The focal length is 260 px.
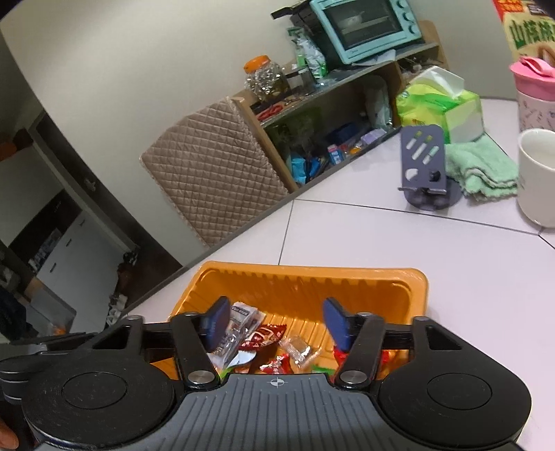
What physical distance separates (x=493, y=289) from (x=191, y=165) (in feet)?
3.227

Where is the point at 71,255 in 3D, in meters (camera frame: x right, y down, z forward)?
(-1.985, 0.146, 1.910)

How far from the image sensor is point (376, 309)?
0.208 meters

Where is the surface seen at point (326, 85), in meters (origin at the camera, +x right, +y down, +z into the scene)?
(0.165, -0.526, 0.759)

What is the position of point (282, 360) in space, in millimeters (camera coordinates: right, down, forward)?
(5, 121, 240)

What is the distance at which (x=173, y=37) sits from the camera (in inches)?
31.27

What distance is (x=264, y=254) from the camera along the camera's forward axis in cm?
39.9

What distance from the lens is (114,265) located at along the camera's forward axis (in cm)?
248.6

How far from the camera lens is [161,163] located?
901 mm

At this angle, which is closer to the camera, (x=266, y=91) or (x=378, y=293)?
(x=378, y=293)

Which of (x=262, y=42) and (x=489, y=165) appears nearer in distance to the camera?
(x=489, y=165)

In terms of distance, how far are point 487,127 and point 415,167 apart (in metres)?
0.248

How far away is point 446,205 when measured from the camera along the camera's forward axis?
0.274 meters

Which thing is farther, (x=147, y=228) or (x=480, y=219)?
(x=147, y=228)

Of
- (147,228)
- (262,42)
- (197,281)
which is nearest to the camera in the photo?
(197,281)

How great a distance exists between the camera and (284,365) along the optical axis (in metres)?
0.238

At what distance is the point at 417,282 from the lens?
168mm

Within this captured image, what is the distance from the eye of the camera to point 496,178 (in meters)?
0.226

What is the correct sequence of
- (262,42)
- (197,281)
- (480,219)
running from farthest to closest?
(262,42)
(197,281)
(480,219)

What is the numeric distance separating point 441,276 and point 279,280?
0.168 meters

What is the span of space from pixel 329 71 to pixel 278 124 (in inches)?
13.57

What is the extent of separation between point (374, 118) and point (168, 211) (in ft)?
3.604

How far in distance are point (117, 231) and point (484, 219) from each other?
3302mm
